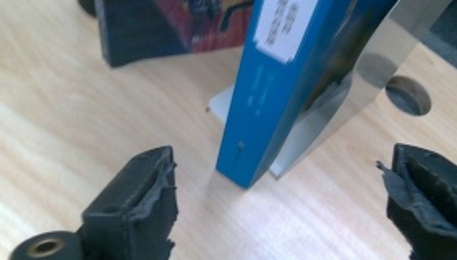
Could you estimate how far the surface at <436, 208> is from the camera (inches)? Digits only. 3.0
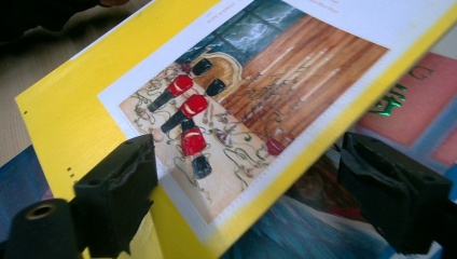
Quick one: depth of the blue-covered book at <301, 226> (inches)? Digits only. 3.7
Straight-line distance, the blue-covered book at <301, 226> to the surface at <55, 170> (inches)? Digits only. 4.1
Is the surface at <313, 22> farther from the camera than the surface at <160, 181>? yes
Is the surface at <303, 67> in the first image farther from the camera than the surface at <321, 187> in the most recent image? yes
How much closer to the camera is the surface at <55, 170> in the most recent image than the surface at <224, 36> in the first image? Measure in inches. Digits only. 8.2
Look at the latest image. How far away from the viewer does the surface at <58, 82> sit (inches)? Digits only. 5.1
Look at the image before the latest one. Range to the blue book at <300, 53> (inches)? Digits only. 5.6
